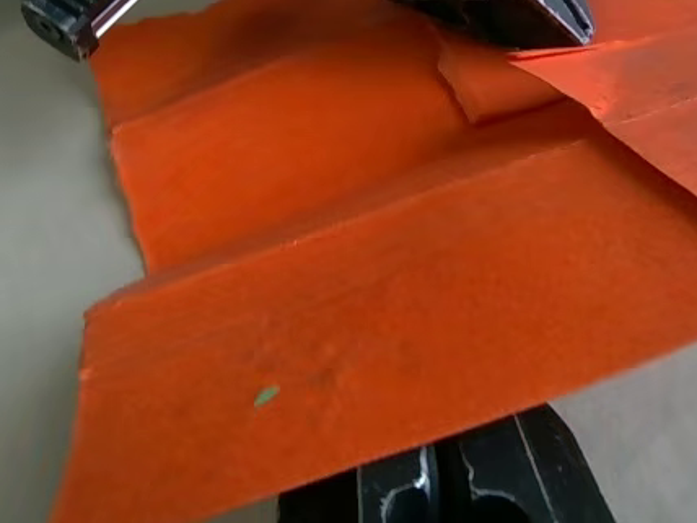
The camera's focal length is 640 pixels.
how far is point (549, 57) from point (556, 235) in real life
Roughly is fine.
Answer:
Approximately 6 centimeters
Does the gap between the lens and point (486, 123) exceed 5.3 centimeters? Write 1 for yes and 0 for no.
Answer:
1
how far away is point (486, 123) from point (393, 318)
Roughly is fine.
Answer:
Approximately 6 centimeters
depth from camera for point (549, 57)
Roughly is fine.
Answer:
Approximately 12 centimeters
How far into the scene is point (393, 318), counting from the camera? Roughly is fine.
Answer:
Approximately 7 centimeters
